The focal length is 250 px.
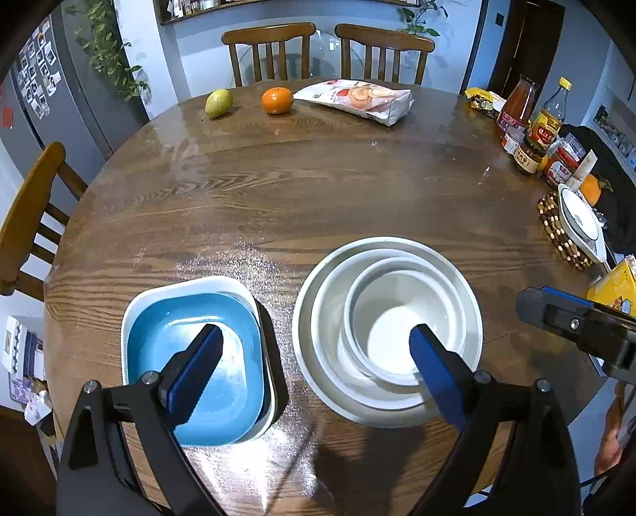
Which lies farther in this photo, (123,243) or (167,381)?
(123,243)

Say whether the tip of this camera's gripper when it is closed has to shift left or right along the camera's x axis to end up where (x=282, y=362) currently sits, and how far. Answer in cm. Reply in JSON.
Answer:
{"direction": "left", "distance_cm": 3.1}

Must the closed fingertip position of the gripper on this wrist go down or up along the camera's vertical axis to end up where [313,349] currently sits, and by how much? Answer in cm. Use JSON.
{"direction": "down", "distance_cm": 2.4}

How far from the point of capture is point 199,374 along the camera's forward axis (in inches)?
3.20

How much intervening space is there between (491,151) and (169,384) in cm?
58.2

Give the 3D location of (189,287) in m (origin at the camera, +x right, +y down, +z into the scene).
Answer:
(-0.117, 0.026, 0.197)

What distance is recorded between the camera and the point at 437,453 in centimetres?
14.8

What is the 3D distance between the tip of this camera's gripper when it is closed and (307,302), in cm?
3.5

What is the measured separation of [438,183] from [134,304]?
0.406 meters

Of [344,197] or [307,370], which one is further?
[344,197]

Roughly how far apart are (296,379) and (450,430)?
0.505 ft

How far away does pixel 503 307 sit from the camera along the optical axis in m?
0.217

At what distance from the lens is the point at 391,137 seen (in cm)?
36.5

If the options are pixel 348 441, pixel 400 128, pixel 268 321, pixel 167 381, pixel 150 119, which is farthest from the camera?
pixel 150 119

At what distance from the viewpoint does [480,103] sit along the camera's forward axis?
0.459 m

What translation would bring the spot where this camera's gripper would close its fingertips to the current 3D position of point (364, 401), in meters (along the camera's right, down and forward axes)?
(0.028, 0.052, -0.001)

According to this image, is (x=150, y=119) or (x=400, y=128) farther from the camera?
(x=150, y=119)

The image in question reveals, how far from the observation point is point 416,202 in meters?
0.289

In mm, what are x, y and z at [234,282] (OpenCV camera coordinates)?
(-74, 20, 203)

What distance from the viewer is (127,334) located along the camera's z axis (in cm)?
17.2

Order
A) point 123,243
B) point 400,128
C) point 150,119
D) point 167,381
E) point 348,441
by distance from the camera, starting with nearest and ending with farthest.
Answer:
point 167,381 → point 348,441 → point 123,243 → point 400,128 → point 150,119

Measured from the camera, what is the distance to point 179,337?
0.188m

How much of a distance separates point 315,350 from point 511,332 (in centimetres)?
22.6

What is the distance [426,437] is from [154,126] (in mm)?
755

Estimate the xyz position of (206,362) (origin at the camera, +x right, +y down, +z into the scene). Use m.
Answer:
(-0.048, 0.044, 0.090)

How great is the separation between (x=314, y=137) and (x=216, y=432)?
0.403 metres

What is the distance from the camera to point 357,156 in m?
0.334
